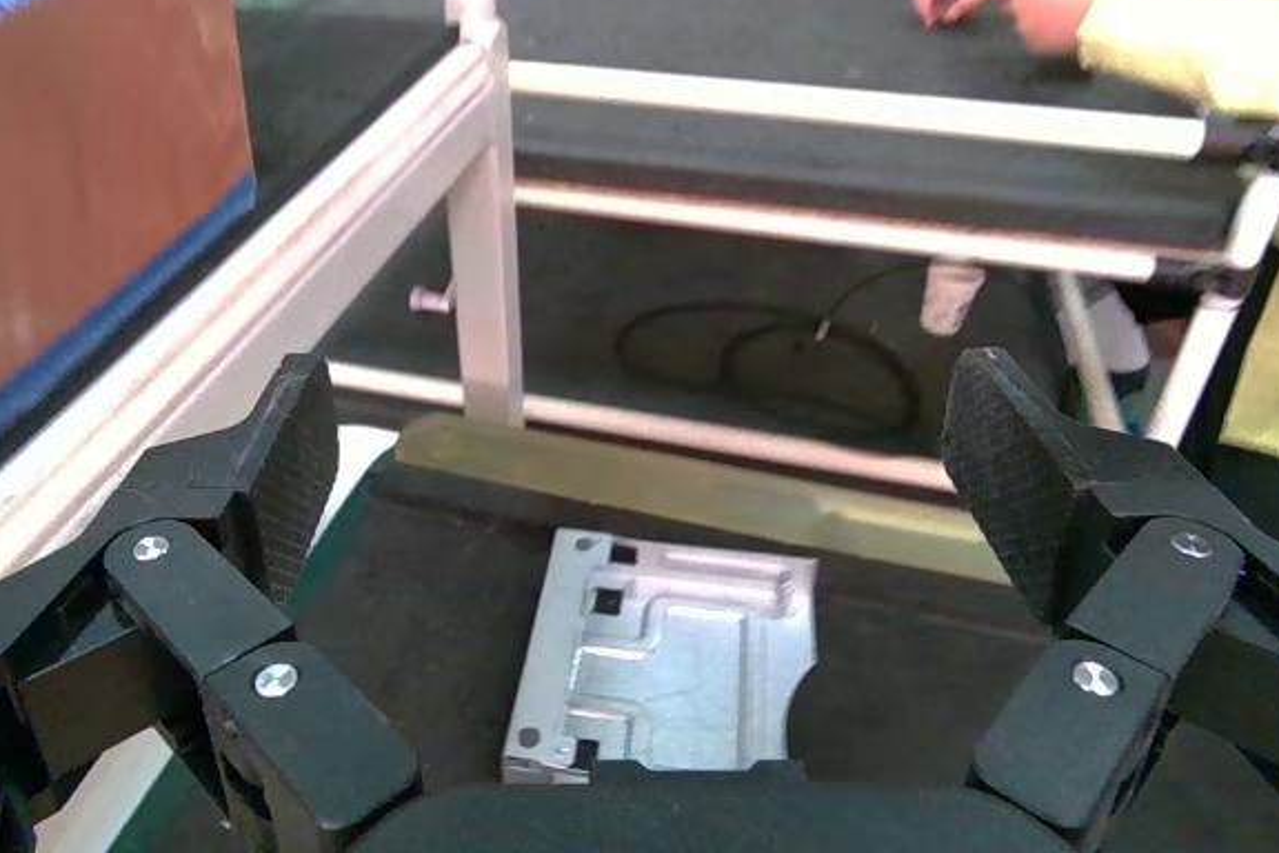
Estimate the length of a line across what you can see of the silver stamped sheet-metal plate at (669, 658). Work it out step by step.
Physical size ~ 11.0 cm
Opposite edges: (526, 654), (795, 686)
Apparent size = sqrt((795 - 526)**2 + (686 - 654)**2) = 271 px
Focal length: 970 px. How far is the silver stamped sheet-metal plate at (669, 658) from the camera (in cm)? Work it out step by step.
Distance from the camera = focal length * physical size / apparent size = 970 * 11.0 / 271 = 39.4 cm
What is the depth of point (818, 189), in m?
0.849
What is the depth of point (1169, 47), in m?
0.819
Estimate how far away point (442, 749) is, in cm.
36.5
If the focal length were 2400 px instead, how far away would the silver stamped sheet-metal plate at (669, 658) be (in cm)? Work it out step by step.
Distance from the camera = focal length * physical size / apparent size = 2400 * 11.0 / 271 = 97.4 cm
